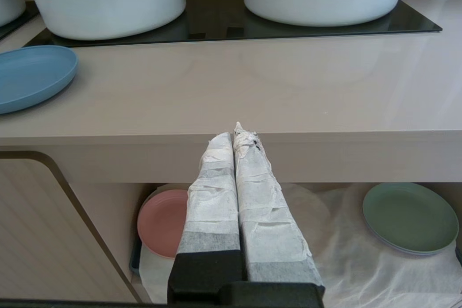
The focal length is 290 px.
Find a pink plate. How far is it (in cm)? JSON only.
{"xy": [161, 218], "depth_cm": 76.5}
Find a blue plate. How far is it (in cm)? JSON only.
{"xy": [16, 78], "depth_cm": 47.7}
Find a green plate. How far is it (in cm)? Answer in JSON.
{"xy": [411, 219], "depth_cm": 71.4}
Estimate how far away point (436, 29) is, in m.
0.522
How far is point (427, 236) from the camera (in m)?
0.677
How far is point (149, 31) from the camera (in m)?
0.597
